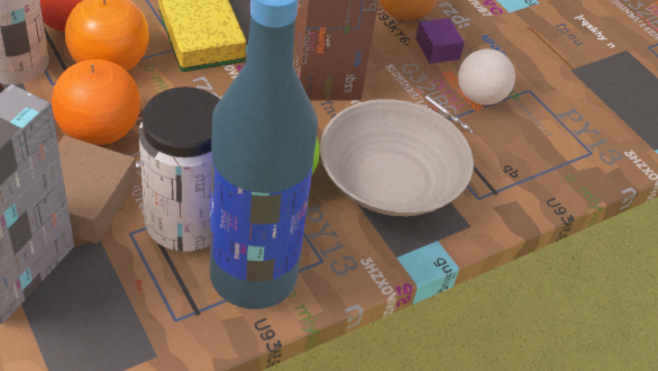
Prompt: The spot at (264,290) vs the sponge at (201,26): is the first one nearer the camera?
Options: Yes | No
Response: Yes

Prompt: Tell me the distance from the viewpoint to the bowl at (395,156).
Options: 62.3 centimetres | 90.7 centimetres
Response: 90.7 centimetres

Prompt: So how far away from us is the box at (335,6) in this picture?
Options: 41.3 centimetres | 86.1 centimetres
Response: 86.1 centimetres

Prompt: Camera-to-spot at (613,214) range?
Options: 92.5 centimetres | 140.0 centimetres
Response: 92.5 centimetres

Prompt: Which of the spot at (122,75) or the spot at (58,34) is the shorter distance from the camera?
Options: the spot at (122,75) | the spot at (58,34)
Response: the spot at (122,75)

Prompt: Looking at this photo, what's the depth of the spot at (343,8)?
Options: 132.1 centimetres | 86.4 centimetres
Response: 86.4 centimetres

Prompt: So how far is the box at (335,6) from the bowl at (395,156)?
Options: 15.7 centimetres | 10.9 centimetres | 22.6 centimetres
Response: 15.7 centimetres

